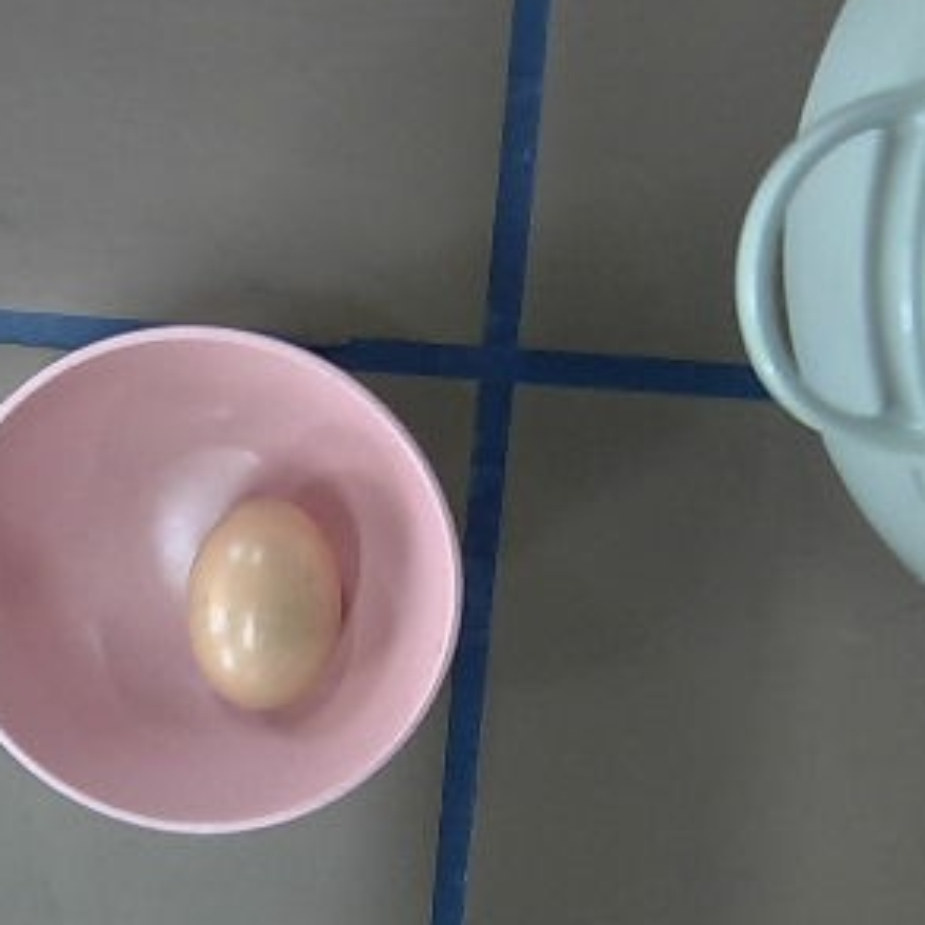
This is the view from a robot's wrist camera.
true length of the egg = 60mm
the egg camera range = 397mm
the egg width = 42mm
